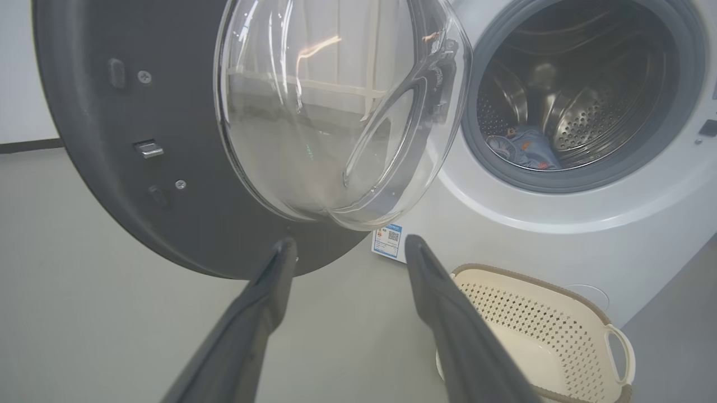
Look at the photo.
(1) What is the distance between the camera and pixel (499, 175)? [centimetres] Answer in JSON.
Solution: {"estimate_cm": 51.3}
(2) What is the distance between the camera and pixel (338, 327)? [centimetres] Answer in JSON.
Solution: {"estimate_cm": 56.7}
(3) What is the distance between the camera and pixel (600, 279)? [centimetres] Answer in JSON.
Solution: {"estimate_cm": 50.6}
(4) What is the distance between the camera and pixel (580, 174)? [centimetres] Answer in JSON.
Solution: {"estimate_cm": 46.4}
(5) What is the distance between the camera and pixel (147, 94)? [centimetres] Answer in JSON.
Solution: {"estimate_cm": 17.1}
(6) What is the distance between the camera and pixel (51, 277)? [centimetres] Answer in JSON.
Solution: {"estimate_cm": 61.3}
